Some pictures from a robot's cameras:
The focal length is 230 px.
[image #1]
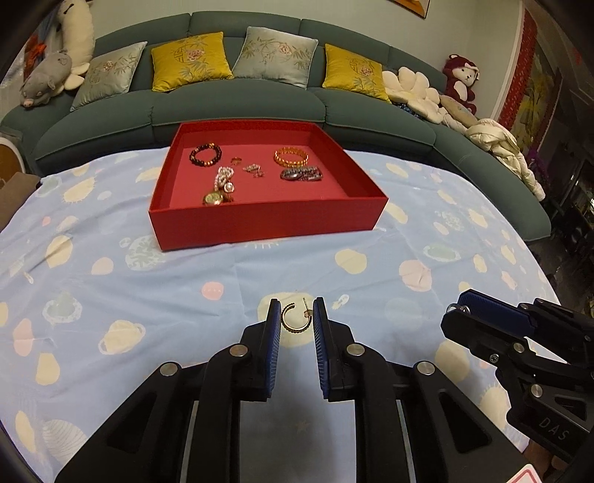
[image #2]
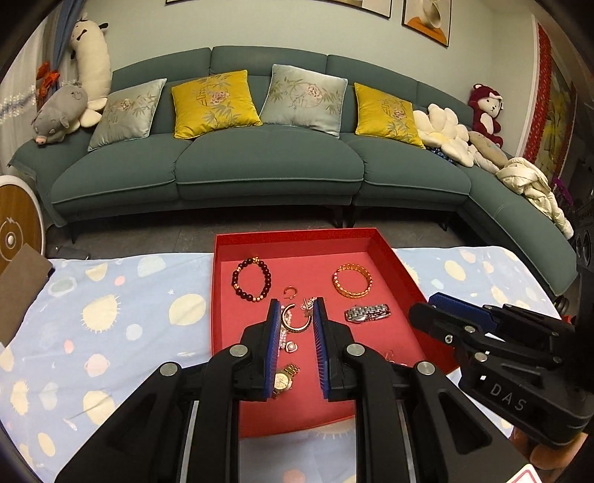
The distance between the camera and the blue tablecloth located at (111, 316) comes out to 0.217 m.
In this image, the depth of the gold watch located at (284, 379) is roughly 0.187 m.
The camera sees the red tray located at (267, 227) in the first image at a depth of 0.213 m.
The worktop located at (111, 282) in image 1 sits 0.158 m from the camera.
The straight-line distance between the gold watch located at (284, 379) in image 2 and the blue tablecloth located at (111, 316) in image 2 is 0.234 m.
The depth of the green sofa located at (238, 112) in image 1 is 0.718 m.
